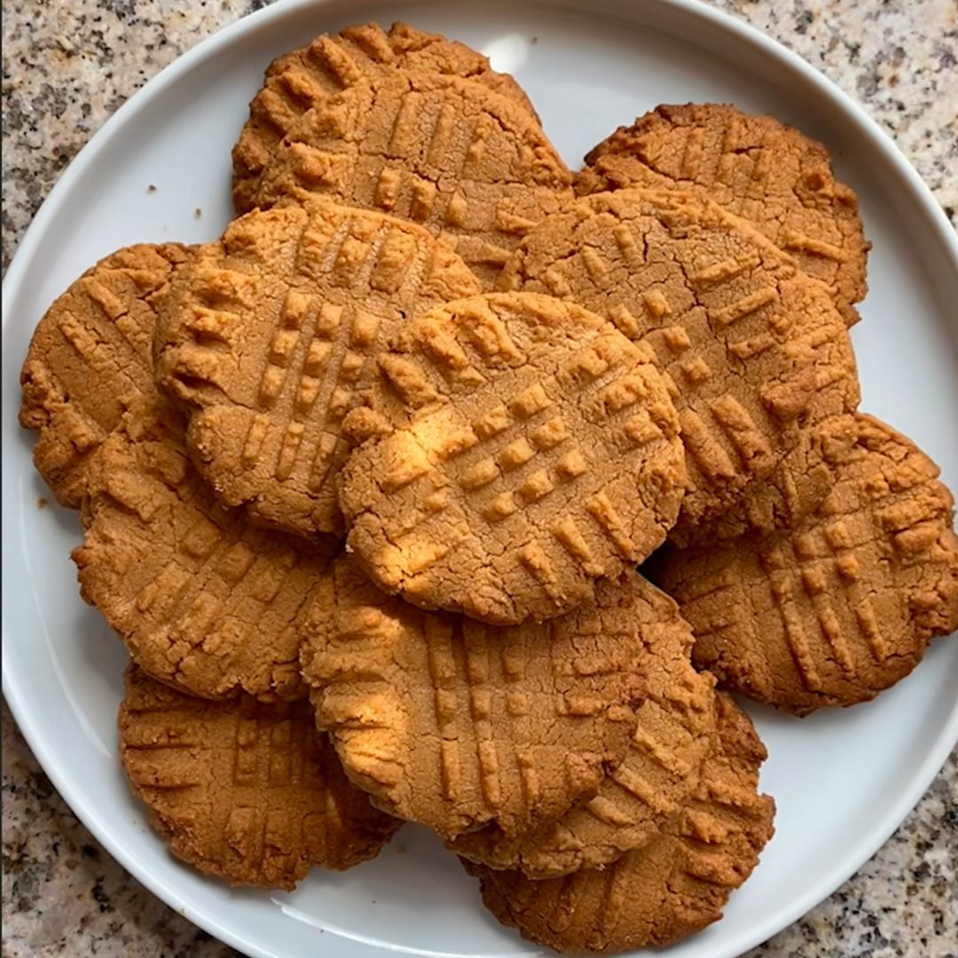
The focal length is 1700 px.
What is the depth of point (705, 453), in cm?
36.3
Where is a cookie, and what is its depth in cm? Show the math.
Position in the image: (703, 325)
Edges: (579, 201), (801, 431)
Size in pixels = √((801 - 579)² + (431 - 201)²) = 320 px
True size ≈ 6.9 cm
Distance = focal length × true size / size in pixels = 1700 × 6.9 / 320 = 36.7 cm
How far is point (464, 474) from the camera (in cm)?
35.2
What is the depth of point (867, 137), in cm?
39.8
